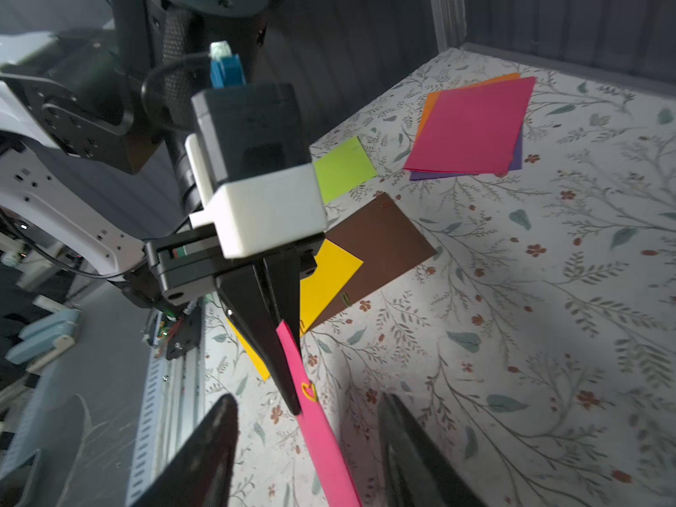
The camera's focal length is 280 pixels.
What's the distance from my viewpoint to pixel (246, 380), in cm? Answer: about 39cm
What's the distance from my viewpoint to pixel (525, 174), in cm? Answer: about 40cm
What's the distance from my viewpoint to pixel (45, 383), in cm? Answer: about 60cm
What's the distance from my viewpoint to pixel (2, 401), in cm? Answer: about 61cm
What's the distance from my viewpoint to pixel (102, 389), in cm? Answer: about 51cm
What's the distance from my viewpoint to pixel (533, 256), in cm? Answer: about 33cm
